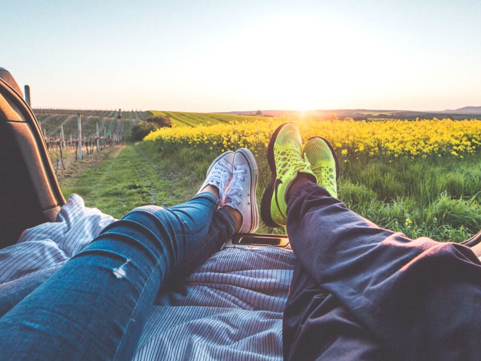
What is the maximum extent of the green athletic sneaker seen at (282,172)?
a) 11.5 inches
b) 28.3 inches
c) 7.4 inches
d) 18.1 inches
a)
Tell me if the white sneaker seen at (244,189) would slide into a 4 inches opening without touching the sides.
a) No
b) Yes
b)
How long is the white sneaker seen at (244,189), as best you can tell?
a) 18.4 inches
b) 4.4 inches
c) 37.3 inches
d) 9.0 inches
d)
What distance separates the green athletic sneaker seen at (282,172) from the camera?
a) 22.2 inches
b) 35.2 inches
b)
